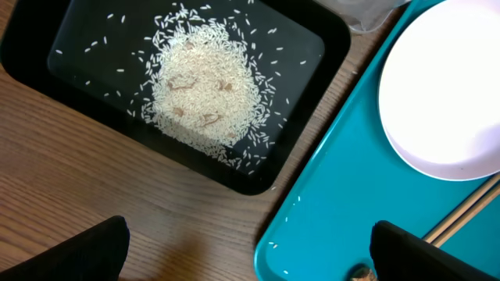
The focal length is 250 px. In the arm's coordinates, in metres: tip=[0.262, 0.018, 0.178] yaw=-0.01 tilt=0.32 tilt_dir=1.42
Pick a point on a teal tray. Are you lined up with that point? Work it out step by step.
Teal tray: pixel (358, 188)
Going straight down, the gripper lands at: (242, 148)
Gap right in the picture ≈ 0.132 m
Gap up in the picture ≈ -0.046 m
Picture right, in the arm's axes = (cos(yaw), sin(yaw)) = (cos(-0.01), sin(-0.01)) = (1.000, -0.010)
Picture up, in the arm's axes = (-sin(yaw), cos(yaw)) = (0.010, 1.000)
Move = gap right × picture right + gap up × picture up = 0.132 × (1.000, -0.010) + (-0.046) × (0.010, 1.000) = (0.132, -0.047) m
New position = tip + move = (0.262, 0.018) + (0.132, -0.047) = (0.394, -0.029) m
Length of the move = √(0.132² + (-0.047)²) = 0.140 m
Lined up (within 0.02 m)? 0.140 ≥ 0.02, so no
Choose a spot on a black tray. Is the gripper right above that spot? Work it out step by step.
Black tray: pixel (33, 28)
Going straight down, the gripper lands at: (242, 148)
Gap right in the picture ≈ -0.193 m
Gap up in the picture ≈ 0.114 m
Picture right, in the arm's axes = (cos(yaw), sin(yaw)) = (cos(-0.01), sin(-0.01)) = (1.000, -0.010)
Picture up, in the arm's axes = (-sin(yaw), cos(yaw)) = (0.010, 1.000)
Move = gap right × picture right + gap up × picture up = -0.193 × (1.000, -0.010) + 0.114 × (0.010, 1.000) = (-0.192, 0.116) m
New position = tip + move = (0.262, 0.018) + (-0.192, 0.116) = (0.070, 0.134) m
Length of the move = √((-0.192)² + 0.116²) = 0.224 m
Lined up (within 0.02 m)? 0.224 ≥ 0.02, so no
